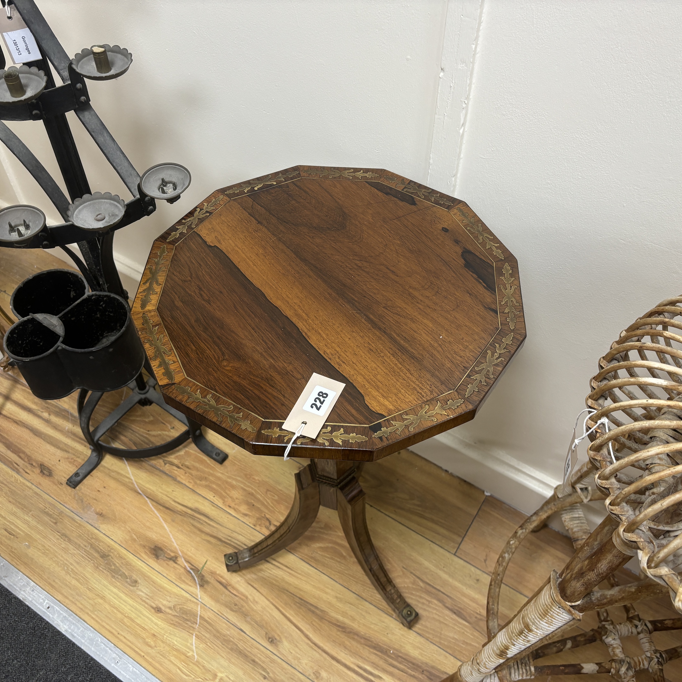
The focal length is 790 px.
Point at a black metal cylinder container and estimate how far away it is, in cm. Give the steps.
Pixel: (72, 336)
Edge pixels: (12, 300), (135, 375)
Size in the image = √((135 - 12)² + (375 - 300)²) = 144 px
Physical size ≈ 22.0 cm
Depth = focal length · physical size / size in the image = 790 · 22.0 / 144 = 120.7 cm
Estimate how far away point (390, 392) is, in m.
0.88
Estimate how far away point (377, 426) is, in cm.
85.9
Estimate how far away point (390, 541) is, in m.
1.34
